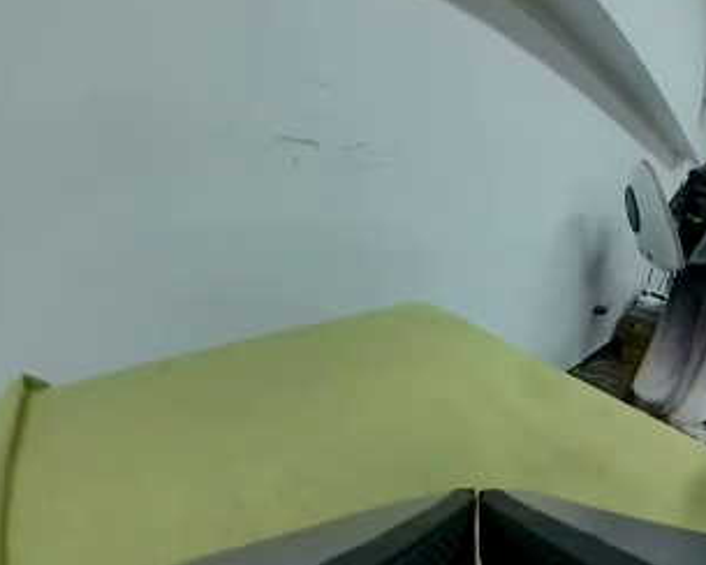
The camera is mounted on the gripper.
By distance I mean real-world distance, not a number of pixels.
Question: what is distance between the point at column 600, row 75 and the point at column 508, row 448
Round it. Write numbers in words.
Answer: One hundred thirty-five centimetres.

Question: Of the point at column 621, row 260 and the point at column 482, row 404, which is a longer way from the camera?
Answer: The point at column 621, row 260.

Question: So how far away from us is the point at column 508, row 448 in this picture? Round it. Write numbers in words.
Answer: Twenty-five centimetres.

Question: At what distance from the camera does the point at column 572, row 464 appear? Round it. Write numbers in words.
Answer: Twenty-two centimetres.

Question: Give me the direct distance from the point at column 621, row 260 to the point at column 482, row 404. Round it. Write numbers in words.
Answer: One hundred eighty-seven centimetres.

